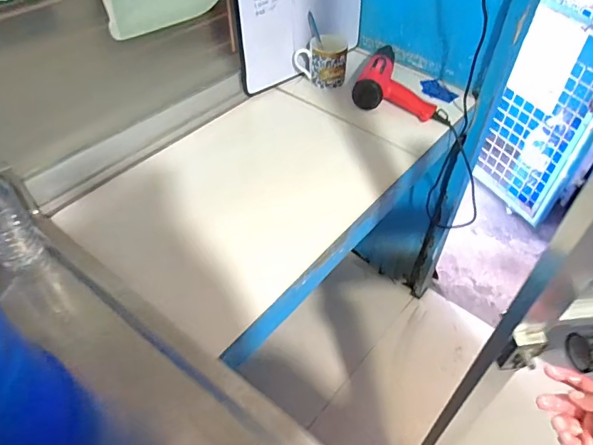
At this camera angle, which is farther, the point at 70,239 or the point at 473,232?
the point at 473,232

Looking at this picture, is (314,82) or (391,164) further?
(314,82)

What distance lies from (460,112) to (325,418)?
3.231ft

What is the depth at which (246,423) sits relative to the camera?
0.529m

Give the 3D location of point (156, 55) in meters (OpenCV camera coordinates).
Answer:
(-0.322, -0.389, 1.055)

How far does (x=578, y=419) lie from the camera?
1.487ft

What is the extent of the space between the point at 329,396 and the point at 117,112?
1.024 m

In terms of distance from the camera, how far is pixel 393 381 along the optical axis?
56.23 inches

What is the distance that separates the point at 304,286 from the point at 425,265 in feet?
2.918

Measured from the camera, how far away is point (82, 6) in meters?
0.922

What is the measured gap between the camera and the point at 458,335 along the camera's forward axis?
5.079ft

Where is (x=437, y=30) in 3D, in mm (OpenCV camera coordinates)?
(344, -467, 1051)

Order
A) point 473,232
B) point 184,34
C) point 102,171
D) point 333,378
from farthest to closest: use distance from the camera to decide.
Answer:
point 473,232 → point 333,378 → point 184,34 → point 102,171

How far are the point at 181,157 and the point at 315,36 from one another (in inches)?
17.49

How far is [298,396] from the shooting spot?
1407 millimetres

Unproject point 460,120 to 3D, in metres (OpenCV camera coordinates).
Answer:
(0.387, -0.239, 1.011)

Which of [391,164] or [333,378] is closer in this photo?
[391,164]

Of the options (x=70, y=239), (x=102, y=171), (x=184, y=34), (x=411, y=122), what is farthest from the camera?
(x=184, y=34)

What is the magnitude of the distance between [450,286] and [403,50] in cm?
96.0

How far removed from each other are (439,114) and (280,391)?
96.8 cm

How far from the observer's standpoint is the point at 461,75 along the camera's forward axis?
1.062m

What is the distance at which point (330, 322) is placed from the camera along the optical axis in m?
1.548

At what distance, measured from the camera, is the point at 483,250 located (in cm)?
184.7
